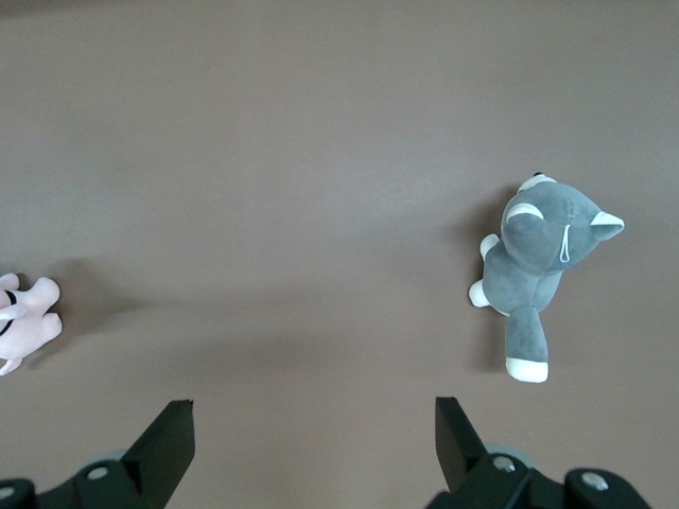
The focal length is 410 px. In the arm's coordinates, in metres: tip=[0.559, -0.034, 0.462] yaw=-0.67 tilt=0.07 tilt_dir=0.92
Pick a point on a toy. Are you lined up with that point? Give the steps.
Toy: pixel (553, 227)
Where the gripper would land: (333, 282)
Gap right in the image ≈ 0.262 m
Gap up in the image ≈ 0.078 m
Image right, in the arm's axes = (cos(yaw), sin(yaw)) = (cos(-0.67), sin(-0.67)) = (0.784, -0.621)
Image up, in the arm's axes = (-sin(yaw), cos(yaw)) = (0.621, 0.784)
Move = gap right × image right + gap up × image up = 0.262 × (0.784, -0.621) + 0.078 × (0.621, 0.784) = (0.254, -0.102) m
New position = tip + move = (0.559, -0.034) + (0.254, -0.102) = (0.813, -0.136) m
Length of the move = √(0.254² + (-0.102)²) = 0.274 m
Lined up (within 0.02 m)? 0.274 ≥ 0.02, so no
